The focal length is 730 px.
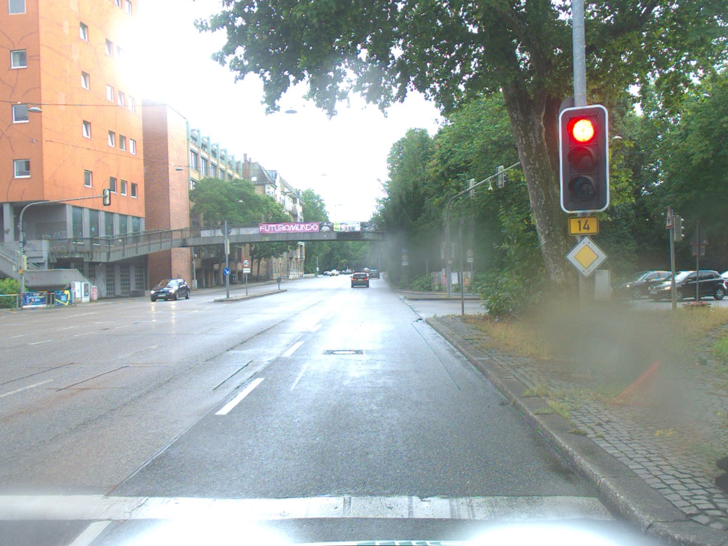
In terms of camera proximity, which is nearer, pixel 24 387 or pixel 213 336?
pixel 24 387

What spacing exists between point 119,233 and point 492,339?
5857cm

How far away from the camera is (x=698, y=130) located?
57.2 metres

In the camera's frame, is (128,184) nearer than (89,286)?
No

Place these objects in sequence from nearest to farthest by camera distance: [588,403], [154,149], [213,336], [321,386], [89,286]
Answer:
[588,403] → [321,386] → [213,336] → [89,286] → [154,149]

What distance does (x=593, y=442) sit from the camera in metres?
6.33

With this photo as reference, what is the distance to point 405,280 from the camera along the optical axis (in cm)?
6273

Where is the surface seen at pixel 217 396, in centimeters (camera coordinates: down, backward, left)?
(148, -928, 184)

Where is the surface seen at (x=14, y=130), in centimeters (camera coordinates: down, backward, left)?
(-1031, -5606, 2646)

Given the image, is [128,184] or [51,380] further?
[128,184]

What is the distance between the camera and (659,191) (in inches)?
2543

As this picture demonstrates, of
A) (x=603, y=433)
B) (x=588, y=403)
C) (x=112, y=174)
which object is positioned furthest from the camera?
(x=112, y=174)

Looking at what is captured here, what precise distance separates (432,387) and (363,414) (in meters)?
2.05

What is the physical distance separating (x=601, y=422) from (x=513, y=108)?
1733cm

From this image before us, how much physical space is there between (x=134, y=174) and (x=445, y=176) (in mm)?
29602

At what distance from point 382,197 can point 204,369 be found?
196 ft

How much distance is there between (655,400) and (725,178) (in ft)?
173

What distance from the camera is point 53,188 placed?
56.6m

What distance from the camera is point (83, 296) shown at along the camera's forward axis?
5444cm

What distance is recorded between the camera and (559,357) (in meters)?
11.5

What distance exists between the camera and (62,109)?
191ft

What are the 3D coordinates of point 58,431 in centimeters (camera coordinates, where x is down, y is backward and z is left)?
(147, -722, 297)

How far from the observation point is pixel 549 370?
1064 cm
